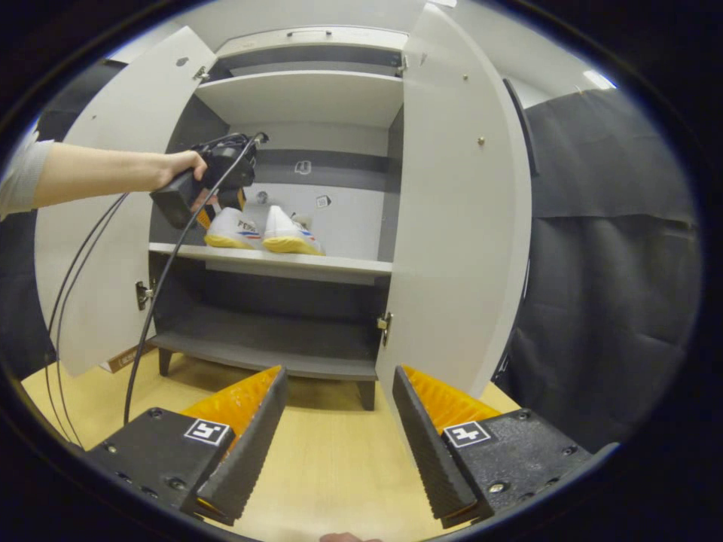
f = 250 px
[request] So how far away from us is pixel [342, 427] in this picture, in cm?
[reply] Roughly 33.6 cm.
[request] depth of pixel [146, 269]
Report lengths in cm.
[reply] 31.3 cm, roughly.
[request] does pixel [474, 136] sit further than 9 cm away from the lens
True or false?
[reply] true
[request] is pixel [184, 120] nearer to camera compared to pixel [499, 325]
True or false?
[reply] false
